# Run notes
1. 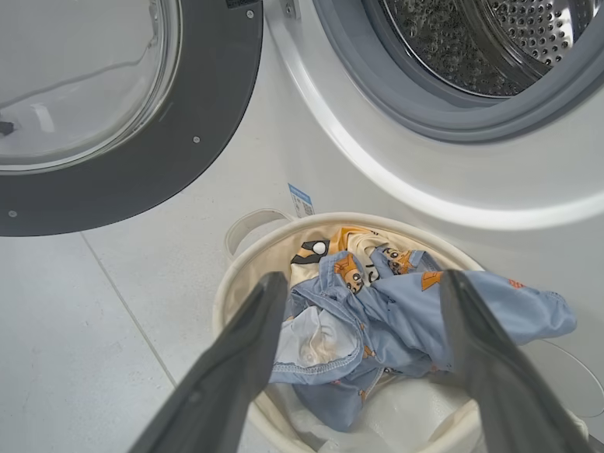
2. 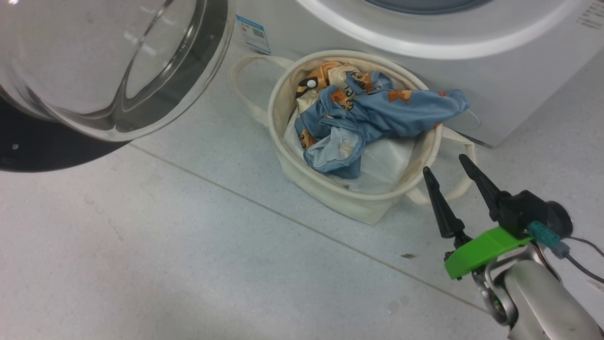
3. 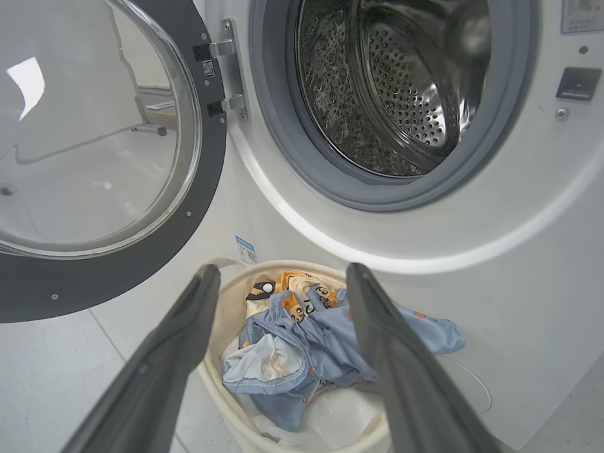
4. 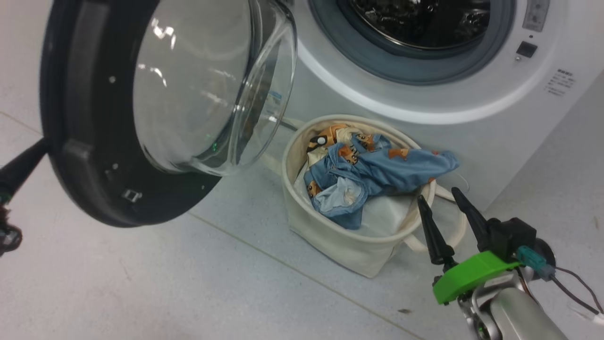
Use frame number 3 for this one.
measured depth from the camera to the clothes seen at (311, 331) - 416 millimeters.
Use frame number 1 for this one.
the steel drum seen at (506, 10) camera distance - 532 millimeters.
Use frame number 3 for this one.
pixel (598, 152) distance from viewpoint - 235 millimeters.
